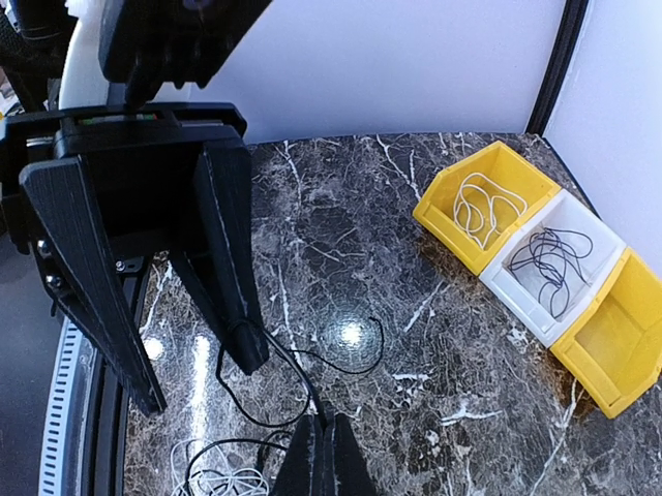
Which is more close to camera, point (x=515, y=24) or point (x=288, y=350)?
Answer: point (x=288, y=350)
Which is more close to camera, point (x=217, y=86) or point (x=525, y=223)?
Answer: point (x=525, y=223)
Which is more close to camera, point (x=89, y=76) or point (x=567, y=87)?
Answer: point (x=89, y=76)
